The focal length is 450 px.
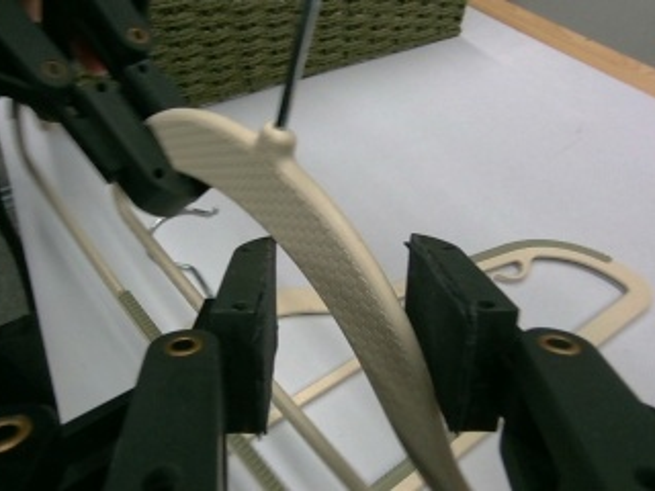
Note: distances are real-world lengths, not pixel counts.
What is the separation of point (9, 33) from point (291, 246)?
9.4 centimetres

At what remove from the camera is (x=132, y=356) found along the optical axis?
22.0cm

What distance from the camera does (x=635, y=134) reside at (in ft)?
1.178

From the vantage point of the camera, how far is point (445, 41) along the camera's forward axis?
0.456m

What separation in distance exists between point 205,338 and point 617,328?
241 millimetres

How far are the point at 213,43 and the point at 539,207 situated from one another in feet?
0.864

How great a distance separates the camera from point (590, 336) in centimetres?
23.5

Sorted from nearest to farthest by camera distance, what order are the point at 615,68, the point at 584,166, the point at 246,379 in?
the point at 246,379, the point at 584,166, the point at 615,68

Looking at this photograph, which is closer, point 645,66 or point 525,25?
point 645,66

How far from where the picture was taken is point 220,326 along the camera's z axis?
0.076m

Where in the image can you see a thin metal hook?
[297, 62]

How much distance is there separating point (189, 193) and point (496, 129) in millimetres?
299

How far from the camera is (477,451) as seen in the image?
198mm

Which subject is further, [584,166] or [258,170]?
[584,166]

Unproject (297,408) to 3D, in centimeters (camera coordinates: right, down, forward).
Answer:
(-1.4, 7.5, 20.5)

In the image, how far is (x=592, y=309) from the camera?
0.819 ft

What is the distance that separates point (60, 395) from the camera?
0.205 metres

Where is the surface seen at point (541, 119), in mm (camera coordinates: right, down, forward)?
(173, -102, 369)
